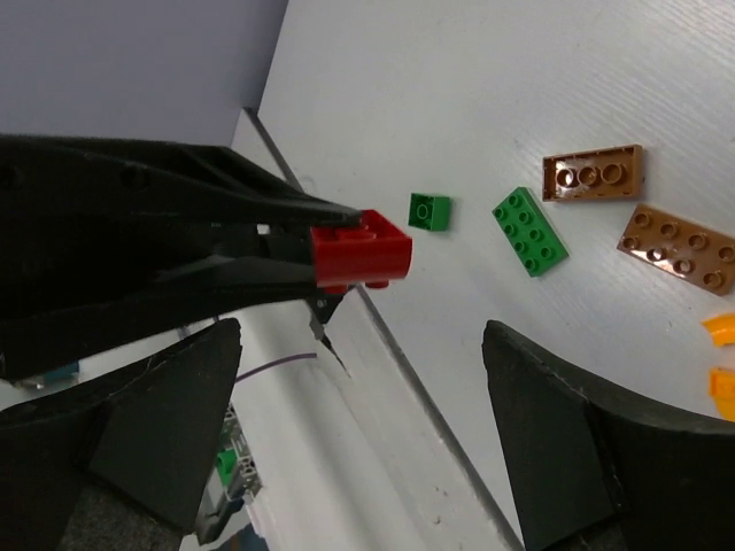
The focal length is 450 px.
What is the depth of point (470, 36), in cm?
37.5
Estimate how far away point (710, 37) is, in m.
0.248
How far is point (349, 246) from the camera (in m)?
0.148
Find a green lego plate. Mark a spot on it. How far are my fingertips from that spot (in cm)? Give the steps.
Where the fingertips would meet: at (360, 329), depth: about 14.9 cm
Green lego plate: at (536, 246), depth: about 33.7 cm
Forward = object depth - fingertip depth = 33.7 - 14.9 = 18.8 cm
Right of the fingertips: about 12.5 cm
Down from the fingertips: about -3.8 cm
Total distance = sqrt(forward^2 + right^2 + down^2) = sqrt(18.8^2 + 12.5^2 + (-3.8)^2) = 22.9 cm
